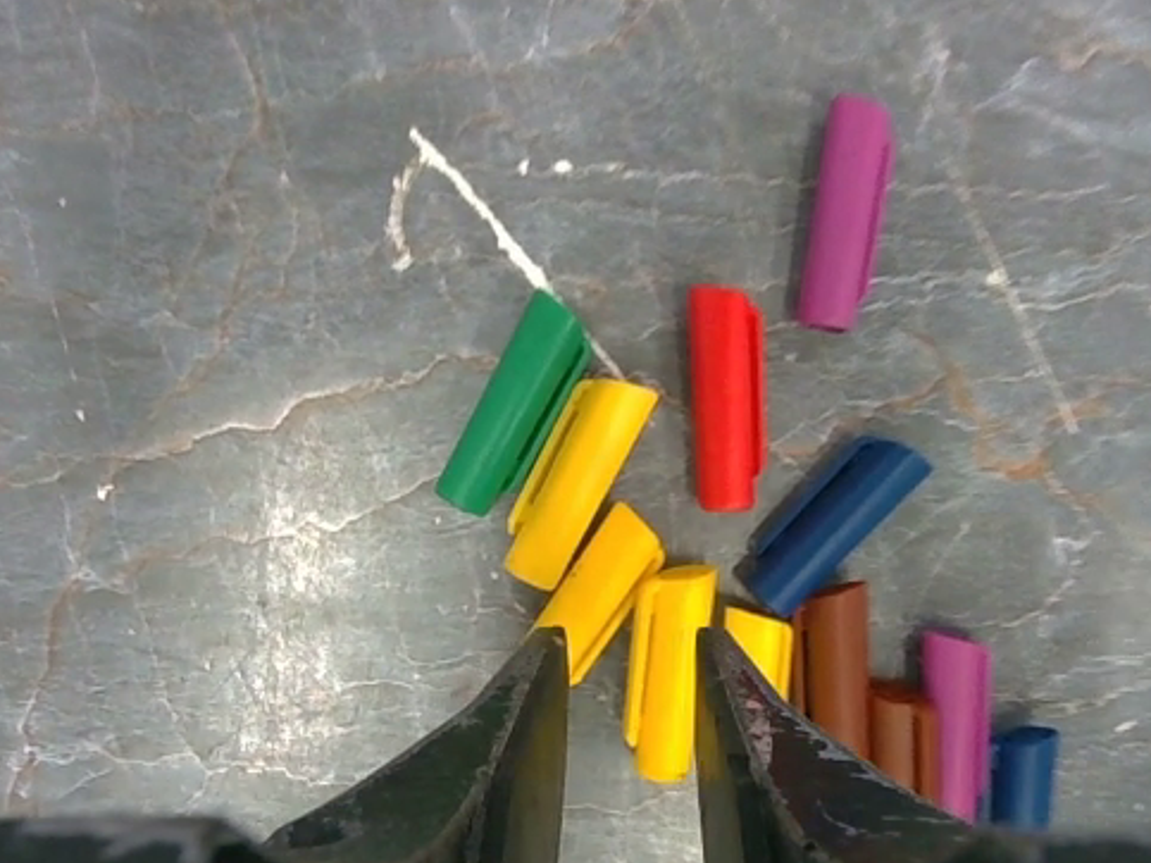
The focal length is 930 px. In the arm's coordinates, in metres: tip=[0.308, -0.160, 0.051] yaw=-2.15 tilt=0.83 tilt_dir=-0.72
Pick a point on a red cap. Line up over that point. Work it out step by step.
Red cap: at (720, 315)
Spot straight below the gripper: (610, 624)
Error right in the image: about 0.020 m
Error up in the image: about 0.057 m
Image right, in the arm's axes = (cos(yaw), sin(yaw)) = (cos(-2.15), sin(-2.15)) = (-0.547, -0.837)
Image up, in the arm's axes = (-sin(yaw), cos(yaw)) = (0.837, -0.547)
Move = error right * image right + error up * image up = 0.020 * (-0.547, -0.837) + 0.057 * (0.837, -0.547) = (0.037, -0.048) m
New position = tip + move = (0.308, -0.160) + (0.037, -0.048) = (0.345, -0.208) m
Length of the move = sqrt(0.037^2 + (-0.048)^2) = 0.061 m
Lined up before moving (within 0.02 m)? 0.061 >= 0.02, so no
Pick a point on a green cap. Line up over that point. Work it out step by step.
Green cap: at (546, 354)
Spot straight below the gripper: (610, 624)
Error right in the image: about -0.011 m
Error up in the image: about 0.050 m
Image right, in the arm's axes = (cos(yaw), sin(yaw)) = (cos(-2.15), sin(-2.15)) = (-0.547, -0.837)
Image up, in the arm's axes = (-sin(yaw), cos(yaw)) = (0.837, -0.547)
Move = error right * image right + error up * image up = -0.011 * (-0.547, -0.837) + 0.050 * (0.837, -0.547) = (0.048, -0.018) m
New position = tip + move = (0.308, -0.160) + (0.048, -0.018) = (0.356, -0.178) m
Length of the move = sqrt(0.048^2 + (-0.018)^2) = 0.051 m
Lined up before moving (within 0.02 m)? 0.051 >= 0.02, so no
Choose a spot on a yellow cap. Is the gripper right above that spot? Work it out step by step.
Yellow cap: at (673, 604)
Spot straight below the gripper: (610, 624)
Error right in the image: about 0.012 m
Error up in the image: about 0.004 m
Image right, in the arm's axes = (cos(yaw), sin(yaw)) = (cos(-2.15), sin(-2.15)) = (-0.547, -0.837)
Image up, in the arm's axes = (-sin(yaw), cos(yaw)) = (0.837, -0.547)
Move = error right * image right + error up * image up = 0.012 * (-0.547, -0.837) + 0.004 * (0.837, -0.547) = (-0.003, -0.012) m
New position = tip + move = (0.308, -0.160) + (-0.003, -0.012) = (0.305, -0.172) m
Length of the move = sqrt((-0.003)^2 + (-0.012)^2) = 0.012 m
Lined up (within 0.02 m)? 0.012 < 0.02, so yes
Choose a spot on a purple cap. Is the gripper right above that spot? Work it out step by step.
Purple cap: at (859, 132)
Spot straight below the gripper: (610, 624)
Error right in the image: about 0.046 m
Error up in the image: about 0.091 m
Image right, in the arm's axes = (cos(yaw), sin(yaw)) = (cos(-2.15), sin(-2.15)) = (-0.547, -0.837)
Image up, in the arm's axes = (-sin(yaw), cos(yaw)) = (0.837, -0.547)
Move = error right * image right + error up * image up = 0.046 * (-0.547, -0.837) + 0.091 * (0.837, -0.547) = (0.051, -0.088) m
New position = tip + move = (0.308, -0.160) + (0.051, -0.088) = (0.359, -0.248) m
Length of the move = sqrt(0.051^2 + (-0.088)^2) = 0.102 m
Lined up (within 0.02 m)? 0.102 >= 0.02, so no
